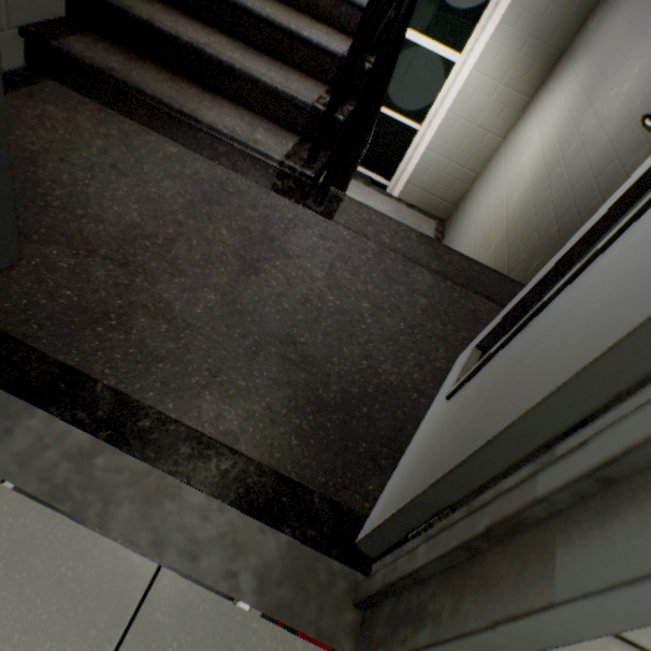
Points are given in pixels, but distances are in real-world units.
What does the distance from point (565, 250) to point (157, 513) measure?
1.39 m

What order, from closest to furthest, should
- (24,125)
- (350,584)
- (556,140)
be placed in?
(350,584) < (24,125) < (556,140)

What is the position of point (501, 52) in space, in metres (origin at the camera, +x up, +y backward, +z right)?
(3.05, -5.58, 1.94)

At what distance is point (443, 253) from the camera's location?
98.7 inches

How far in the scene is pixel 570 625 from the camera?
2.14ft

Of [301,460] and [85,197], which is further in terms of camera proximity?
[85,197]

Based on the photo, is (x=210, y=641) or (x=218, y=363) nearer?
(x=210, y=641)

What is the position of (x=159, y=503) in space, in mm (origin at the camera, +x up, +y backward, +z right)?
(-438, -1110, -412)

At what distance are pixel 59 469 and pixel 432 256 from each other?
1.94 meters

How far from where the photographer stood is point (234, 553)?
1106mm

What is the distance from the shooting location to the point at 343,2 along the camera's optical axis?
2.53 metres

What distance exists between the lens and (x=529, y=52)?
18.1 ft

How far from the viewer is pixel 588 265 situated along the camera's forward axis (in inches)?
44.2

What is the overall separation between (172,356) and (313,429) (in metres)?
0.49

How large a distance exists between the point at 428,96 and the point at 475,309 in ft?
15.9

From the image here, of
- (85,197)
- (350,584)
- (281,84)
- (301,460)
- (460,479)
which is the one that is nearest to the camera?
(460,479)

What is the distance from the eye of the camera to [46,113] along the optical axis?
1996mm

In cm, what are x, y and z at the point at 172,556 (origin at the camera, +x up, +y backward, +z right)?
(-54, -105, -36)

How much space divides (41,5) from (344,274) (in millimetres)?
1902

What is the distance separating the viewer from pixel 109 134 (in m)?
2.08

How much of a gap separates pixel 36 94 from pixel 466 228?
4.60 meters

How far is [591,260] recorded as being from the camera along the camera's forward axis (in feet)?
3.66

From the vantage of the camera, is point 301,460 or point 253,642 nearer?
point 253,642
